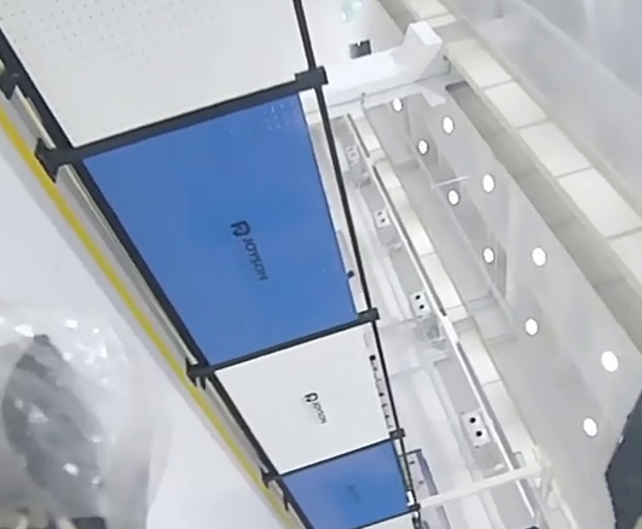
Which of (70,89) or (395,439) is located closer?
(70,89)

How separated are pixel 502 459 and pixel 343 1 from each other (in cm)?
768.5

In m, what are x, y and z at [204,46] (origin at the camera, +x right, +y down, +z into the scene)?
(-0.433, -0.814, 2.327)

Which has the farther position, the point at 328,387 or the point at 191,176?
the point at 328,387

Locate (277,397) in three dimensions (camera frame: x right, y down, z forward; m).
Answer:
(-0.281, 0.873, 3.737)

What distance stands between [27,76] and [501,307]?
7.687m

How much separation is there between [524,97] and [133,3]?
7.618 metres

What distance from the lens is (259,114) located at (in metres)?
2.533

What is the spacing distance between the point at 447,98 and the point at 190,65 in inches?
307.95

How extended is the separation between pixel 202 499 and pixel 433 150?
25.985 ft

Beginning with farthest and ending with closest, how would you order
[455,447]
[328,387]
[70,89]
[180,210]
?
[455,447], [328,387], [180,210], [70,89]

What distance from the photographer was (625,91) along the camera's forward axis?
7.170 m

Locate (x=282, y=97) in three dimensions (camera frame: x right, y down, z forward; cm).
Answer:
(-15.4, -68.1, 250.7)

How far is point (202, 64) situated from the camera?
7.750 ft

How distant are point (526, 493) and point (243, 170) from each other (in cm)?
659.3

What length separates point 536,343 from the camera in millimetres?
8543

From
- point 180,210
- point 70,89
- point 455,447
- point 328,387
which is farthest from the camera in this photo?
point 455,447

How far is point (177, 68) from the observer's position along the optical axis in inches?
92.81

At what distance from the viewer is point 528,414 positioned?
7849 millimetres

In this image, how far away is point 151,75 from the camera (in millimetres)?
2348

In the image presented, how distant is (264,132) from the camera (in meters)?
2.591

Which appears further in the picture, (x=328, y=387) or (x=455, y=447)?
(x=455, y=447)

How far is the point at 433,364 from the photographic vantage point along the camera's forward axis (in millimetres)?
8116
